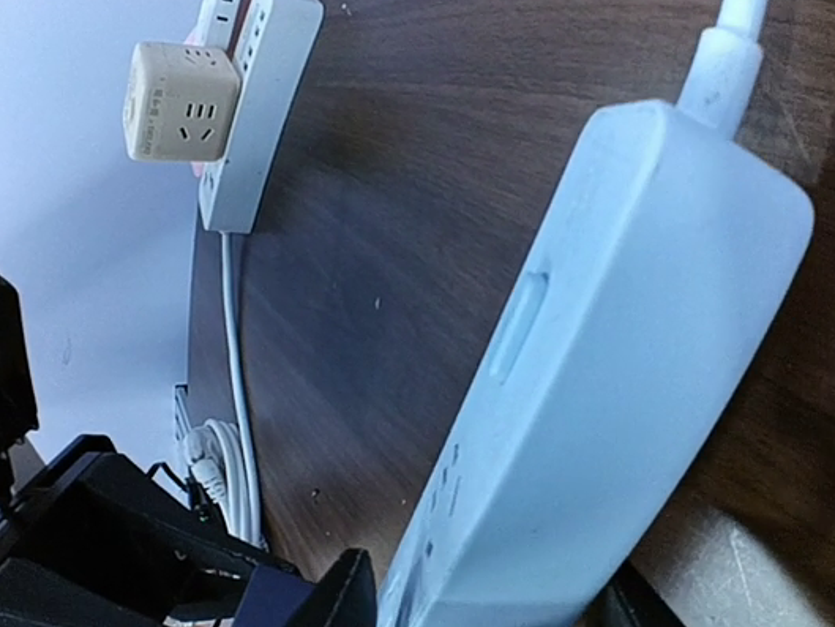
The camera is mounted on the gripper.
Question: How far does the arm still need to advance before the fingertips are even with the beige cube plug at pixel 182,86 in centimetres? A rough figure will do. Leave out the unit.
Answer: 20

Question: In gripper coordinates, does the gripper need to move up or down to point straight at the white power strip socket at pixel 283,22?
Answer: up

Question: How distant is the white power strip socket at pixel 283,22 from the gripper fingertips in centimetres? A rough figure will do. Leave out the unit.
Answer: 27

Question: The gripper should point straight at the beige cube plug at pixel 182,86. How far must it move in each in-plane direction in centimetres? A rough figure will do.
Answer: left 16, then up 9

